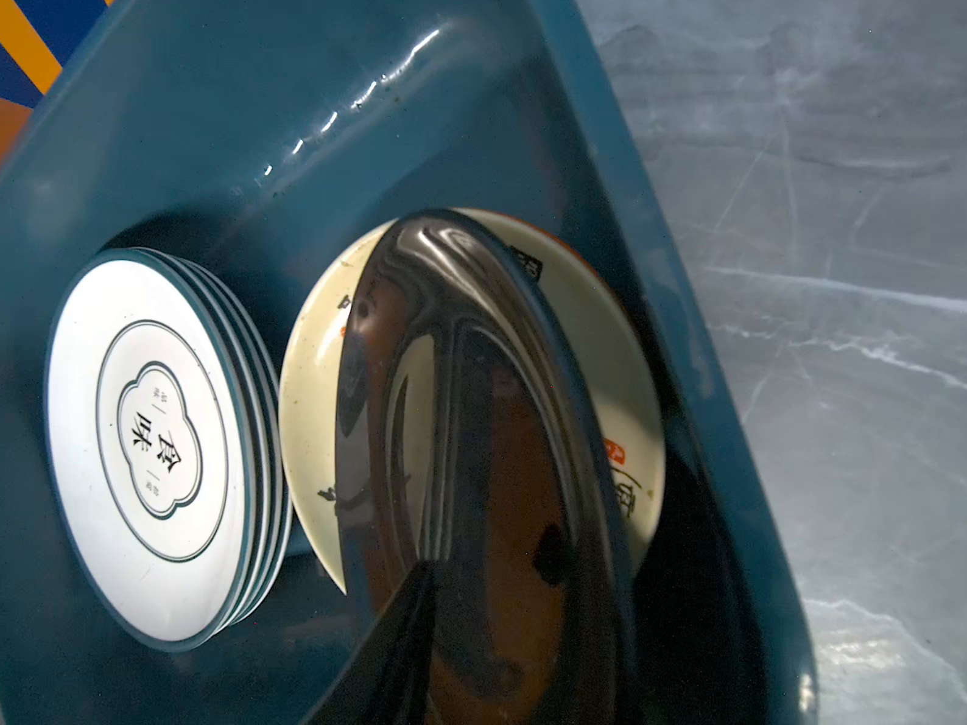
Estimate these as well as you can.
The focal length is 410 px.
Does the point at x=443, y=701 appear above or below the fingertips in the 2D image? Below
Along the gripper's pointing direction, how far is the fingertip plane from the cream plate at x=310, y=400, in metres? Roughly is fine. 0.08
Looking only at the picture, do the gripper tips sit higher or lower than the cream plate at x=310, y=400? Lower
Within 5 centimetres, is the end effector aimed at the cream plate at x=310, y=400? No
